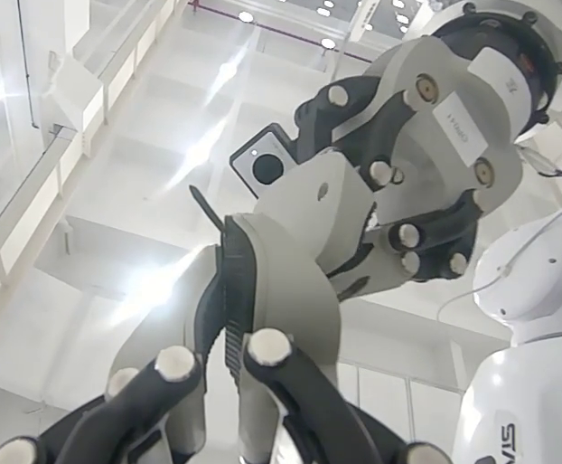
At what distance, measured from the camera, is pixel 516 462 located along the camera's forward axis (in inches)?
12.89

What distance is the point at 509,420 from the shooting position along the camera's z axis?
0.355 metres

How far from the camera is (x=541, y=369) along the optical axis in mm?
368

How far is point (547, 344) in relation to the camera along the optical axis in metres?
0.392

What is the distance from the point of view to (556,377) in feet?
1.158
